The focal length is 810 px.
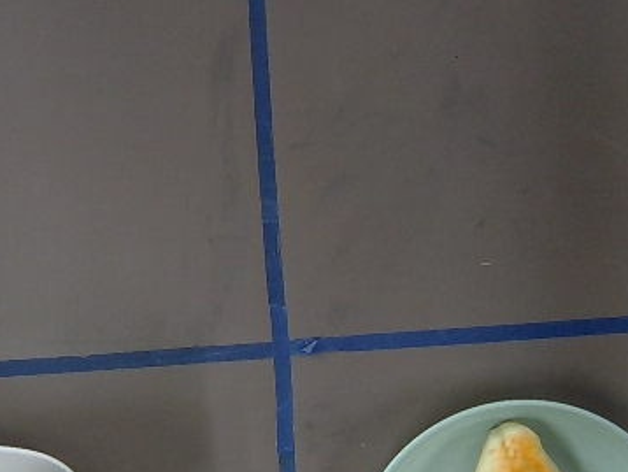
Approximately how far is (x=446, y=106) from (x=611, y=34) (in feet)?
0.34

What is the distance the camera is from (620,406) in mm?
496

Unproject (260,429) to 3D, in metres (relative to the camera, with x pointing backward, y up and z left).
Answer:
(-0.482, -0.117, 0.032)

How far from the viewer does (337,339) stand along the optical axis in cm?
48.6

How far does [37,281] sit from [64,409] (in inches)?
3.11

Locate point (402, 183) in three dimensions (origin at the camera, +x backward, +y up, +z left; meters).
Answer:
(-0.488, 0.031, -0.052)

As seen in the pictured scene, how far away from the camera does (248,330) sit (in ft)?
1.58

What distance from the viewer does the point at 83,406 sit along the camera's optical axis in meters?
0.47

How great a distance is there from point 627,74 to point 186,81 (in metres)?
0.26

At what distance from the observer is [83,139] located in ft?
1.56

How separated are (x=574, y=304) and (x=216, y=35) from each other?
0.27 m

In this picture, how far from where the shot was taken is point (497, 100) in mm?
492

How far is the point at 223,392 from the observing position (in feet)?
1.58

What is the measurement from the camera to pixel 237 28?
0.48 meters

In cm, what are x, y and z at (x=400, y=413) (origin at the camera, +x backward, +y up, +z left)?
(-48.8, -10.7, -5.2)

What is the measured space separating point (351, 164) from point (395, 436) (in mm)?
165

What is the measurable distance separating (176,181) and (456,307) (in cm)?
18.3

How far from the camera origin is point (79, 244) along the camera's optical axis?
0.48 meters
